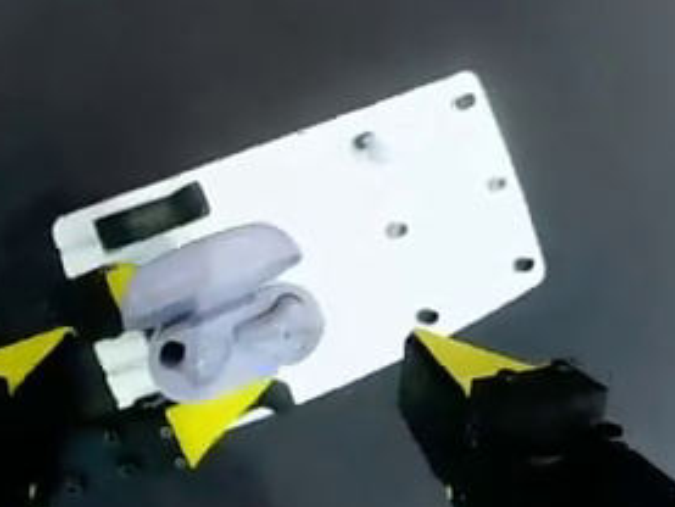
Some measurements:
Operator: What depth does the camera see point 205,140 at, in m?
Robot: 0.296 m.
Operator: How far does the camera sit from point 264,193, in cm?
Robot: 29.9 cm.
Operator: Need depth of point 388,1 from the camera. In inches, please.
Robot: Point 388,1 sits about 12.6 in away.
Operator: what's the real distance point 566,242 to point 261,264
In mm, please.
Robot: Around 299 mm, point to point.
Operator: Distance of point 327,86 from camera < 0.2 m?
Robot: No.
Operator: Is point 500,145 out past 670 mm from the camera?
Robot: No.
